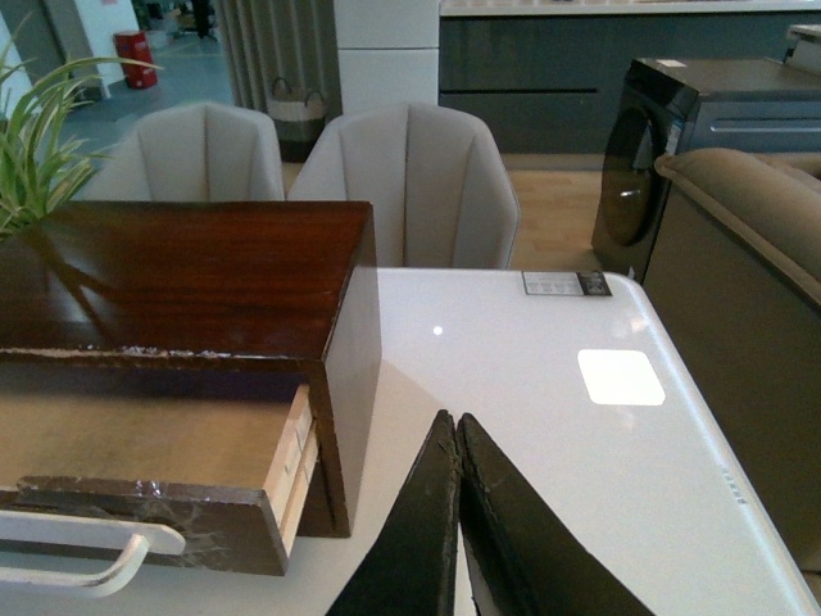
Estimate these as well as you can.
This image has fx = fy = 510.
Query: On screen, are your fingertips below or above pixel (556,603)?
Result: In the frame, the fingertips are above pixel (556,603).
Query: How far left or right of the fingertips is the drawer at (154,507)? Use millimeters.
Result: 147 millimeters to the left, more or less.
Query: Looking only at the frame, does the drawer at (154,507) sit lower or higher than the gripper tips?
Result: The drawer at (154,507) is lower in the frame.
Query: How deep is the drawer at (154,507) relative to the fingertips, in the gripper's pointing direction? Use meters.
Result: 0.109 meters forward.
